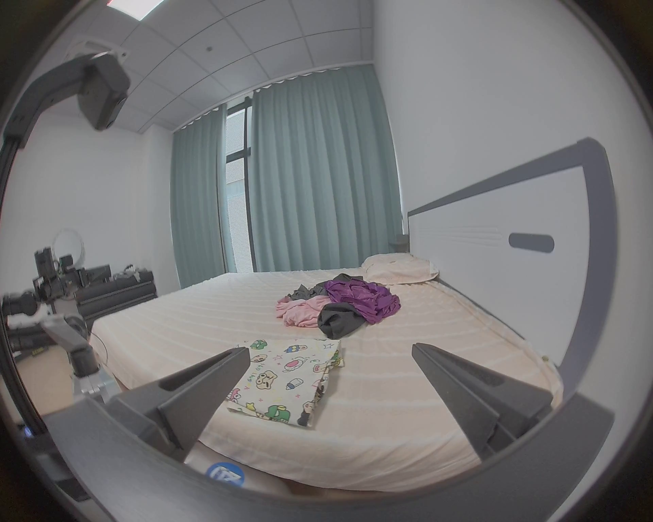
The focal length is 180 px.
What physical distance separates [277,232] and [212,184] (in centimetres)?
123.2

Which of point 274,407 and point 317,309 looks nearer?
point 274,407

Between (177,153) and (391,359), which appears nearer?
(391,359)

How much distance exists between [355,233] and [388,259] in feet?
2.234

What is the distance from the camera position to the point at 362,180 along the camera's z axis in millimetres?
1757

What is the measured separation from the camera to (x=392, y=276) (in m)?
0.966

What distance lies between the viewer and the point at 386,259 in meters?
1.291

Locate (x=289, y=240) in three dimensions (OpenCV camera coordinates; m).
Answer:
(-0.419, -0.240, 1.991)

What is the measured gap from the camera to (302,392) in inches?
11.18

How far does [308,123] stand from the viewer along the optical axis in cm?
172.5

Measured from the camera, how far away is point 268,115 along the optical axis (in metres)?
1.778

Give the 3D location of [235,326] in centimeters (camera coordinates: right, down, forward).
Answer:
(-36.2, 25.7, 63.4)

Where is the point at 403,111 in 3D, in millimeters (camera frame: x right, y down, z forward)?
(628, -1204, 1075)

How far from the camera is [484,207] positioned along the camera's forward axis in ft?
1.476

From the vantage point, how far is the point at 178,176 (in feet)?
7.037

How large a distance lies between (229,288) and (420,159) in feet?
5.353

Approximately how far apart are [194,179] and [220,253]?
1.240 metres

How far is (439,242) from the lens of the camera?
2.793ft

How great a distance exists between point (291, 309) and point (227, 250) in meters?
1.918

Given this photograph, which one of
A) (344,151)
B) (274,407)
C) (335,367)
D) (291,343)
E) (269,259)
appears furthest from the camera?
(269,259)

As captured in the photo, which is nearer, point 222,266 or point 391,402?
point 391,402

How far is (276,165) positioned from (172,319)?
185.0cm

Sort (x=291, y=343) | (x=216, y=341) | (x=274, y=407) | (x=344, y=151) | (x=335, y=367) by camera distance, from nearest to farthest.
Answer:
(x=274, y=407), (x=335, y=367), (x=291, y=343), (x=216, y=341), (x=344, y=151)
